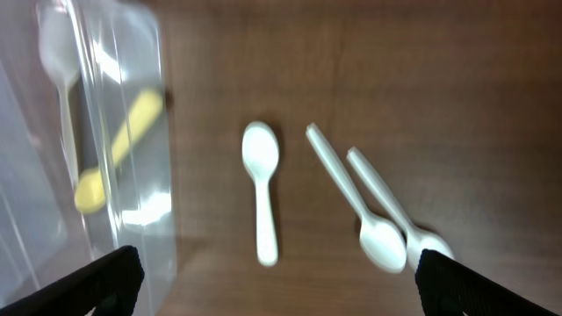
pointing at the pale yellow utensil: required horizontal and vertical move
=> Left: 11.7 cm / up: 0.6 cm
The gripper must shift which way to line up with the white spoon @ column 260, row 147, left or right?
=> Left
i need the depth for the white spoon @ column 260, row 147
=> Approx. 25.4 cm
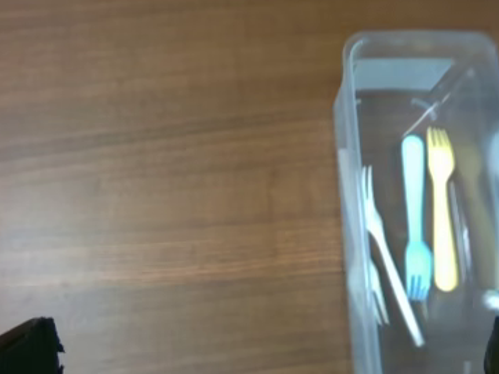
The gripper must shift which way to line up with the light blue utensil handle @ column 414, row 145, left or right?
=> Right
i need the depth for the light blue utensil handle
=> Approx. 45.2 cm
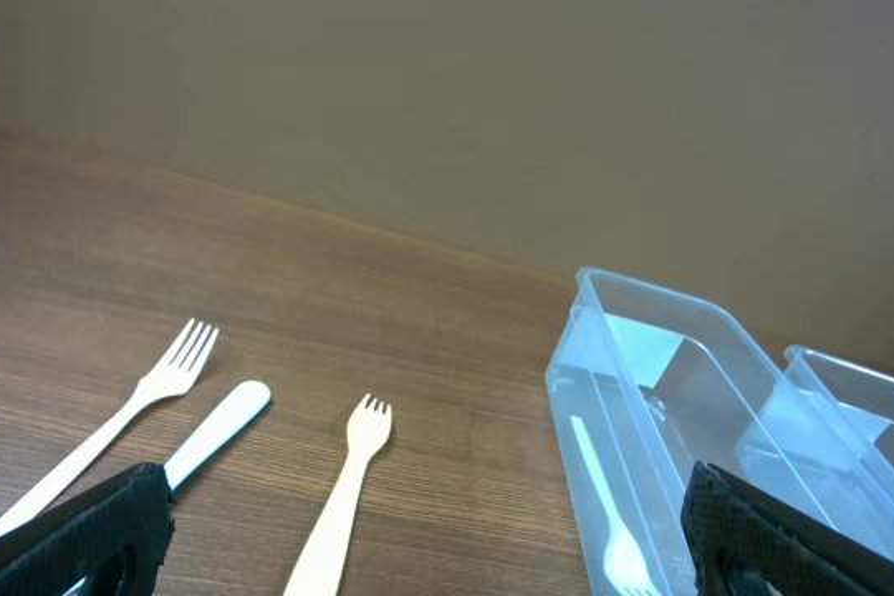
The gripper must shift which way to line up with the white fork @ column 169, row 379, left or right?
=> Left
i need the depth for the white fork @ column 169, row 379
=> Approx. 32.9 cm
